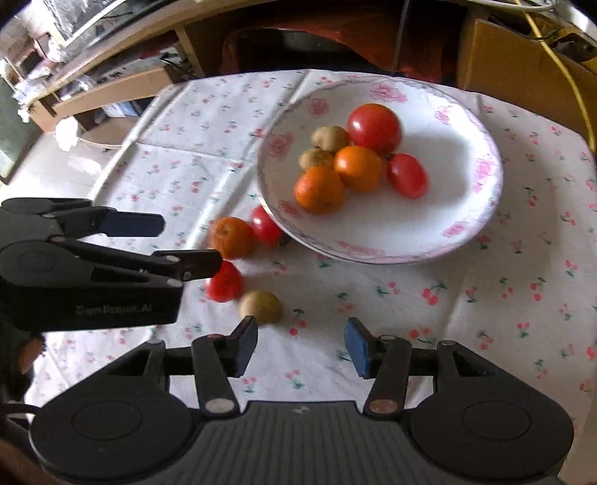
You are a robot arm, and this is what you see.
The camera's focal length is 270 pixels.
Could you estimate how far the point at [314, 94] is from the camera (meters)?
0.216 meters
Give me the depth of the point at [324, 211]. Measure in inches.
7.3 inches
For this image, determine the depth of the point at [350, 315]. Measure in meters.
0.174 meters
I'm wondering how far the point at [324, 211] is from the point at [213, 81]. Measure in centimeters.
29.4 centimeters
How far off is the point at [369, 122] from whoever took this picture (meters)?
0.177 meters
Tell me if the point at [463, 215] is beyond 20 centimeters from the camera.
No
